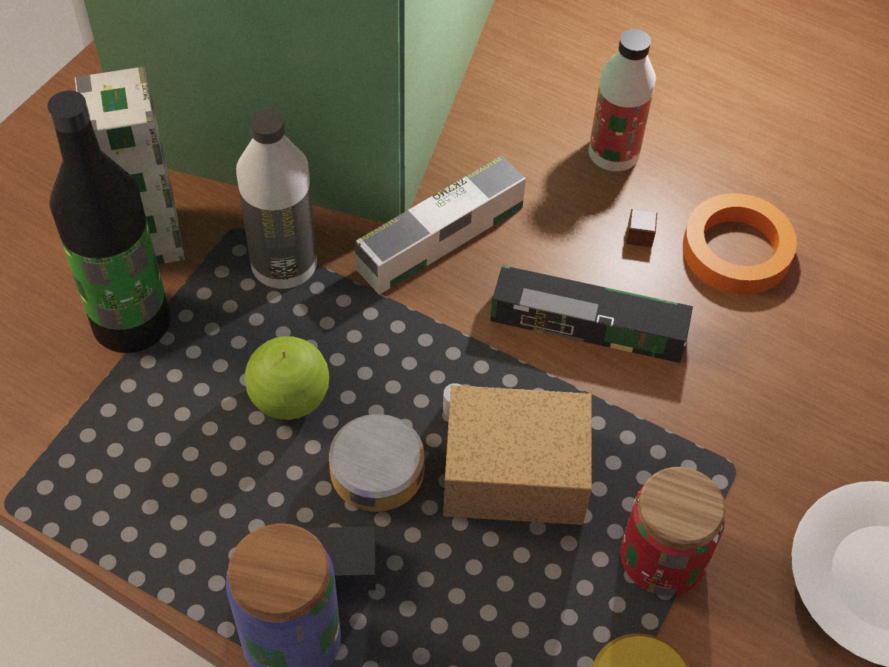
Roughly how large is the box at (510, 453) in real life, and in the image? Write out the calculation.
Actual size: about 12.4 cm
Edge pixels: (447, 450), (591, 459)
Apparent size = sqrt((591 - 447)^2 + (459 - 450)^2) = 144 px
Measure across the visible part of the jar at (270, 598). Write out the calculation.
Actual size: about 8.0 cm
Edge pixels: (230, 603), (336, 591)
Apparent size = sqrt((336 - 230)^2 + (603 - 591)^2) = 107 px
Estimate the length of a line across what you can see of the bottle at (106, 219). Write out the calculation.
Actual size: about 7.5 cm
Edge pixels: (59, 235), (143, 207)
Apparent size = sqrt((143 - 59)^2 + (235 - 207)^2) = 89 px
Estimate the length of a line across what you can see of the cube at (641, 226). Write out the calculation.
Actual size: about 3.6 cm
Edge pixels: (639, 245), (644, 210)
Apparent size = sqrt((644 - 639)^2 + (245 - 210)^2) = 35 px
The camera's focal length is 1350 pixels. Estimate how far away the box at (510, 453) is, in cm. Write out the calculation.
Distance from the camera = focal length * actual size / apparent size = 1350 * 12.4 / 144 = 116.2 cm
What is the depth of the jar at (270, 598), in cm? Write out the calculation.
Distance from the camera = focal length * actual size / apparent size = 1350 * 8.0 / 107 = 100.9 cm
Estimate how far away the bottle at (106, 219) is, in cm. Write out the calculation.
Distance from the camera = focal length * actual size / apparent size = 1350 * 7.5 / 89 = 113.8 cm
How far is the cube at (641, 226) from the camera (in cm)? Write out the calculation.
Distance from the camera = focal length * actual size / apparent size = 1350 * 3.6 / 35 = 138.9 cm
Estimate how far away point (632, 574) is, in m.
1.165
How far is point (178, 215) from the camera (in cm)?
139.2
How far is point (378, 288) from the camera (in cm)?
133.3
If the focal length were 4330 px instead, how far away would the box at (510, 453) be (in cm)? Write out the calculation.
Distance from the camera = focal length * actual size / apparent size = 4330 * 12.4 / 144 = 372.9 cm
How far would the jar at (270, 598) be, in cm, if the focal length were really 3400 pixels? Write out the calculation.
Distance from the camera = focal length * actual size / apparent size = 3400 * 8.0 / 107 = 254.2 cm
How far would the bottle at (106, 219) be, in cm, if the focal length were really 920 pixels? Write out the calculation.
Distance from the camera = focal length * actual size / apparent size = 920 * 7.5 / 89 = 77.5 cm
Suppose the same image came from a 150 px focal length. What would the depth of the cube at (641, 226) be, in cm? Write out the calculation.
Distance from the camera = focal length * actual size / apparent size = 150 * 3.6 / 35 = 15.4 cm
